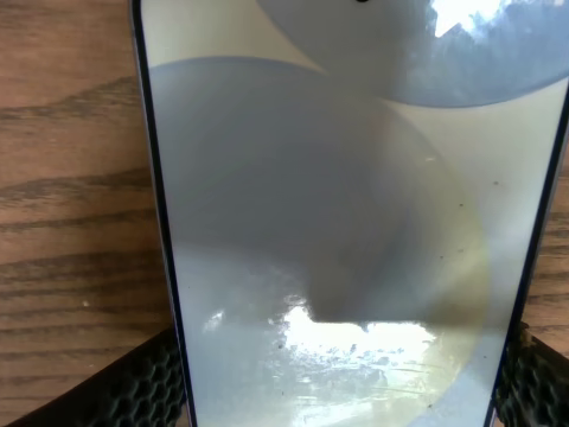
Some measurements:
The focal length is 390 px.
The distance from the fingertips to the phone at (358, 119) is 0.058 m.
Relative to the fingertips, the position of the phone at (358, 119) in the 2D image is higher.
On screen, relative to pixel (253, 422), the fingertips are higher.
